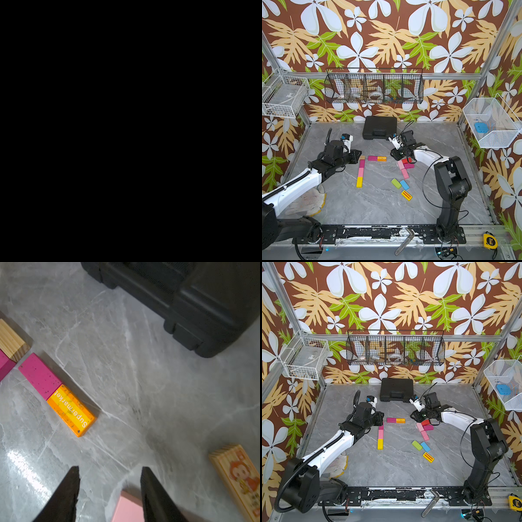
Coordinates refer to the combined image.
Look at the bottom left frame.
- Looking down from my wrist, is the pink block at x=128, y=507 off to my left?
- No
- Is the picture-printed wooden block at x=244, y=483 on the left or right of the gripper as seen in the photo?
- Right
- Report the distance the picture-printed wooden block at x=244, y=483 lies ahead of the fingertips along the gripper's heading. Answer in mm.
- 26 mm
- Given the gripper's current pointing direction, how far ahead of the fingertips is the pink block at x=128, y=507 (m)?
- 0.019 m
